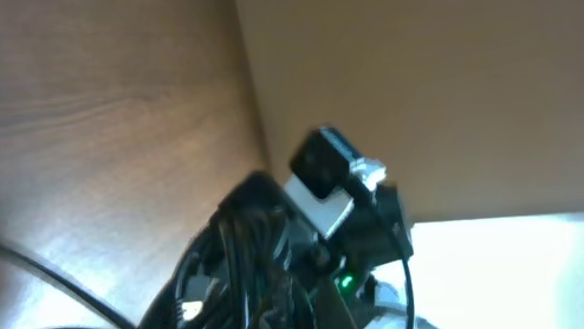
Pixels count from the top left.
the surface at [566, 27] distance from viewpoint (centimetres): 71.1
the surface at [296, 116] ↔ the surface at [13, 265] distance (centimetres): 67.8
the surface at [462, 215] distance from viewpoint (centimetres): 86.3
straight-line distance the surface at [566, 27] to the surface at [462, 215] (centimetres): 43.7
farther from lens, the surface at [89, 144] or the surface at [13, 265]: surface at [89, 144]
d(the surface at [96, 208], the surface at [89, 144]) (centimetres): 6.9
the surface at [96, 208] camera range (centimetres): 41.9
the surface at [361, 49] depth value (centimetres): 84.6
